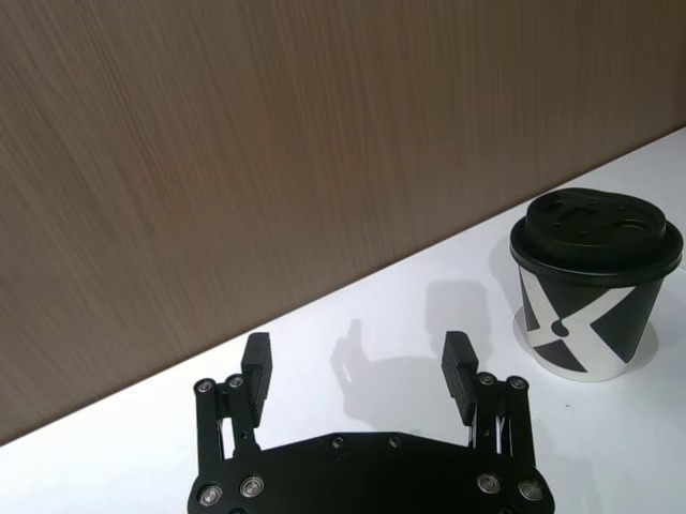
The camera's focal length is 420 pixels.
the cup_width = 8.6 centimeters.
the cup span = 12.1 centimeters.
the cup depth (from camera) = 22.2 centimeters.
